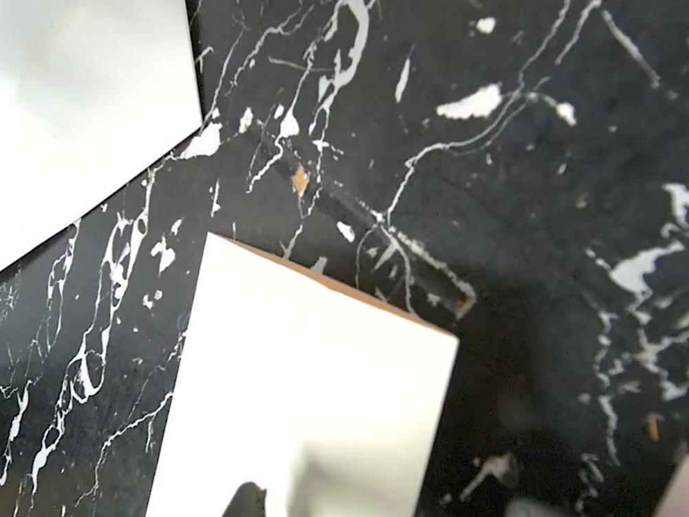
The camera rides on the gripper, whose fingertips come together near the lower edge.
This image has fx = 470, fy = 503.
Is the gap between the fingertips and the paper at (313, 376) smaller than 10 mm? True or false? False.
